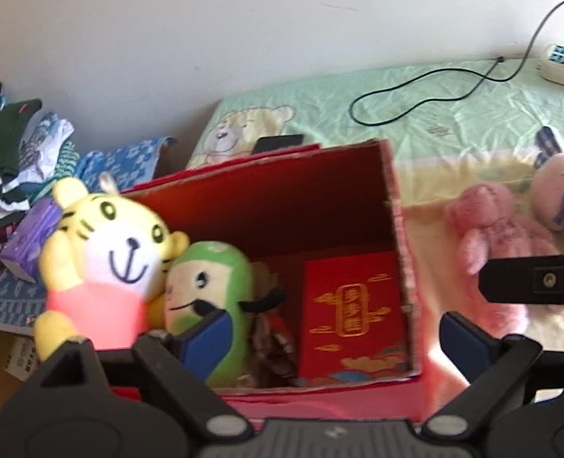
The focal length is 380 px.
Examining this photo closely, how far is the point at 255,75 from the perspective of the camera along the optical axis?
0.658 meters

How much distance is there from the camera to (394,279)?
29.5 cm

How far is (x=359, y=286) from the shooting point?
0.301m

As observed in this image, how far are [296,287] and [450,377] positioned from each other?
6.68 inches

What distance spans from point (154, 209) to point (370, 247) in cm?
21.7

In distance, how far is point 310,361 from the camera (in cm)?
27.0

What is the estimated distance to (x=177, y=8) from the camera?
0.568 metres

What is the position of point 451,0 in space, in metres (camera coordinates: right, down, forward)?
(0.261, -0.374, 0.482)

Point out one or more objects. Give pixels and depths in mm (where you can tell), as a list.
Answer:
- yellow tiger plush [110,252]: 279 mm
- pink teddy [494,237]: 294 mm
- phone [277,143]
- black cable [429,95]
- red envelope pack [353,308]: 290 mm
- red cardboard box [393,212]: 230 mm

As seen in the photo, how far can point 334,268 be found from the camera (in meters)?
0.320

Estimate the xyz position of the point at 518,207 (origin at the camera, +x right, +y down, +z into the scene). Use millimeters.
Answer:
(249, -23, 343)

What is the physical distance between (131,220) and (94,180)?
0.471m

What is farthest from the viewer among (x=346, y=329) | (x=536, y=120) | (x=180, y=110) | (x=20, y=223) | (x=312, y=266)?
(x=180, y=110)

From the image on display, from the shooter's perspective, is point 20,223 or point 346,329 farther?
point 20,223

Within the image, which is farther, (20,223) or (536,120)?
(20,223)

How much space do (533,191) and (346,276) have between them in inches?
7.83

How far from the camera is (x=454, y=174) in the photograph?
1.331 ft

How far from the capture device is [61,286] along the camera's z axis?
25.2 cm
